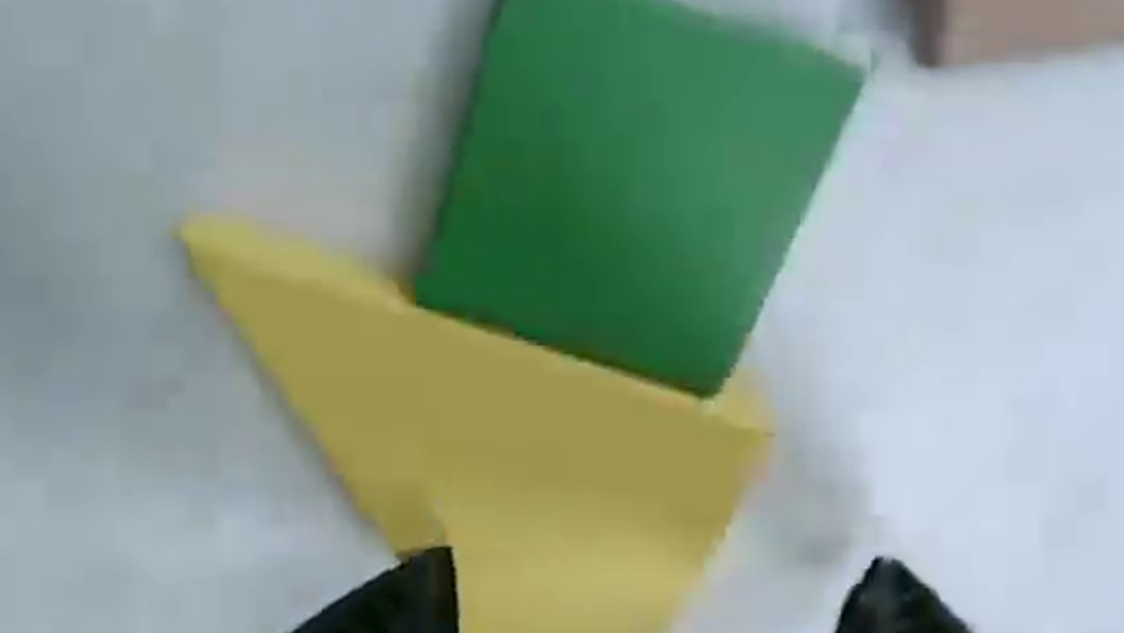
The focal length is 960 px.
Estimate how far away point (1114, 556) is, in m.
0.117
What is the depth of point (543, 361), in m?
0.109
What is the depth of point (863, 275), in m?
0.104
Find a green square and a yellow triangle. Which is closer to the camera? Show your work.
Green square: pixel (648, 144), depth ~ 9.6 cm
Yellow triangle: pixel (582, 488), depth ~ 11.7 cm
Comparison: 9.6 < 11.7
Closer: green square
